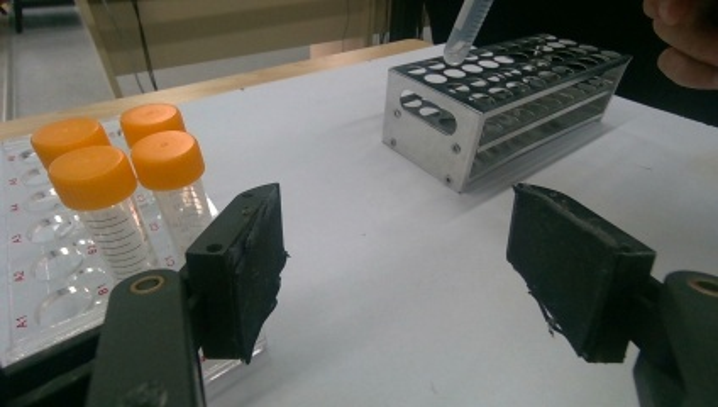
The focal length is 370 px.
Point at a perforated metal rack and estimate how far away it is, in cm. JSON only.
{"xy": [471, 114], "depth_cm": 26.5}
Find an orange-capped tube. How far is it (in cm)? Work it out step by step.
Pixel: (148, 119)
Edge pixels: (122, 130), (178, 112)
Size in the image = sqrt((178 - 122)**2 + (130 - 112)**2) = 59 px
Physical size ~ 2.0 cm
Distance from the camera = focal length * physical size / size in the image = 370 * 2.0 / 59 = 12.5 cm
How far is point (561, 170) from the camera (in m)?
0.339
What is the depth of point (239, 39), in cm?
151.0
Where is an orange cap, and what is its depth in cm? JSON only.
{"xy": [93, 180], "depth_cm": 10.6}
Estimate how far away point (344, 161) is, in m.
0.336
